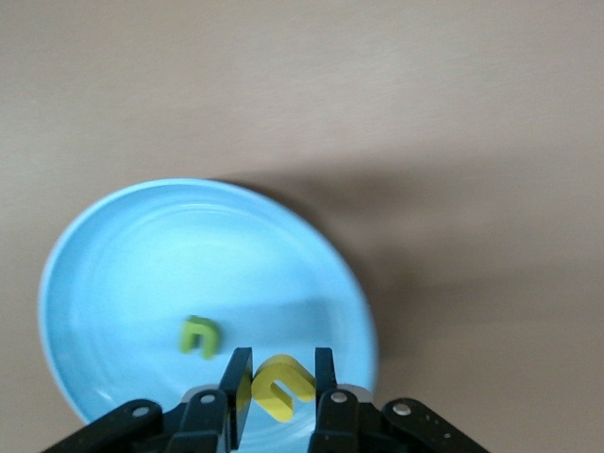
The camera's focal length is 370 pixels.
1. If I'm looking through this camera, how far away is the blue plate at [190, 256]? Report lengths in millimetres. Answer in JSON.
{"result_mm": 212}
2. Tell me if the surface at [149, 278] is nearer to the camera than 400 millimetres. Answer in JSON.
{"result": true}
3. Estimate the distance between the camera and the surface at [552, 99]. Report lengths in millimetres. Answer in JSON.
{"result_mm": 179}
4. At what distance from the camera does the surface at [161, 261] appear? Report lengths in millimetres. Answer in JSON.
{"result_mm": 215}
5. For the log: distance between the blue plate at [190, 256] and the surface at [439, 166]? Report lengths in millimetres. Answer in JSON.
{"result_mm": 147}
6. what depth is the surface at [506, 389] at
Report lengths in millimetres. Answer in JSON.
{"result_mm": 218}
7. checking depth order, the surface at [439, 166] or the surface at [284, 412] nearer the camera? Answer in JSON.
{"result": "surface at [284, 412]"}
